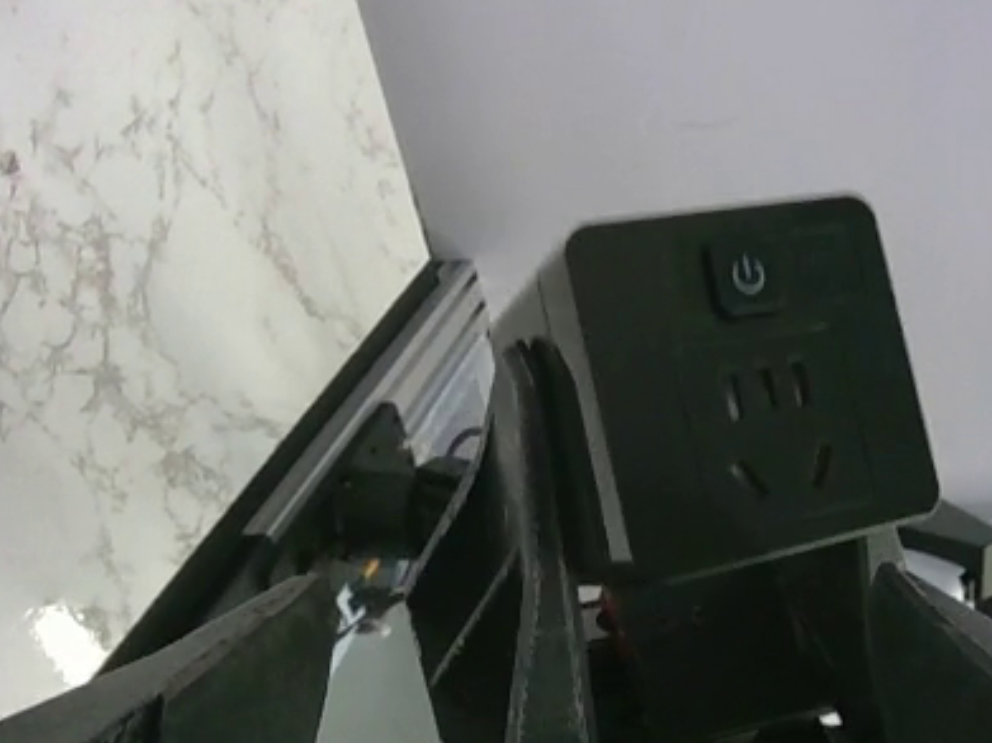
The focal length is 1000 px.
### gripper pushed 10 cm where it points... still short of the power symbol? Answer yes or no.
no

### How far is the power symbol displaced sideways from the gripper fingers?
right 2.5 cm

